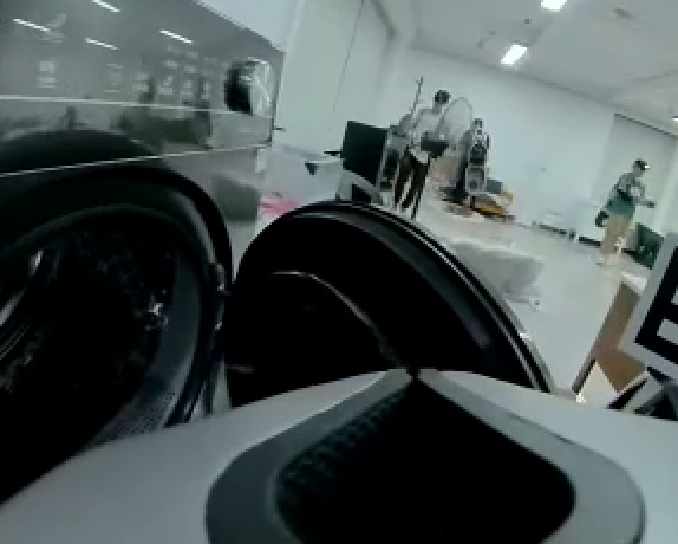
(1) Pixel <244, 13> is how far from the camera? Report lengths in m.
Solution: 1.48 m.
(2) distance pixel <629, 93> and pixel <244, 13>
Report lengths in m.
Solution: 5.04 m.
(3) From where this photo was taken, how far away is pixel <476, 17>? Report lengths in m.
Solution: 3.52 m.
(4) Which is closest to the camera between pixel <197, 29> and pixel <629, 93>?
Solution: Pixel <197, 29>.
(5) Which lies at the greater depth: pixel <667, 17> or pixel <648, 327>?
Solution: Pixel <667, 17>.
